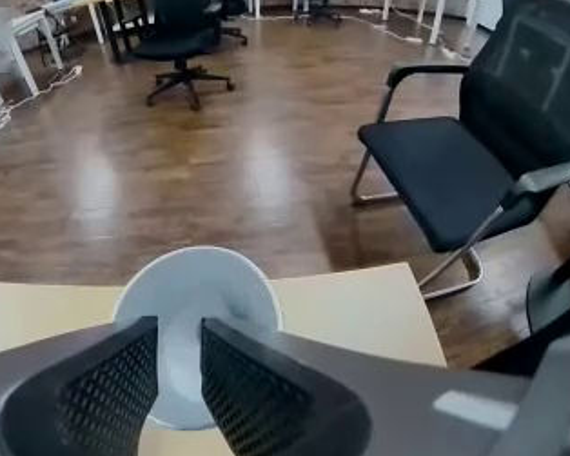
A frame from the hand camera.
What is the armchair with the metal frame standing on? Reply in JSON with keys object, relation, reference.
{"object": "black armchair with metal frame", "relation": "on", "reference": "brown wooden floor"}

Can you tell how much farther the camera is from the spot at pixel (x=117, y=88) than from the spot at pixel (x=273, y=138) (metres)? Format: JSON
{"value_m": 0.27}

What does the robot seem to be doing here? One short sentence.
The gripper seems to be reaching for or handling a round, pale object at the table.

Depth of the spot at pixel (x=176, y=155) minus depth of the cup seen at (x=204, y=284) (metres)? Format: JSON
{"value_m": 1.25}

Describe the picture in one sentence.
A gripper with two black textured fingers is over a round whitish-grey object by a light wood tabletop, with black office chairs, white-legged desks and a shiny brown wooden floor beyond.

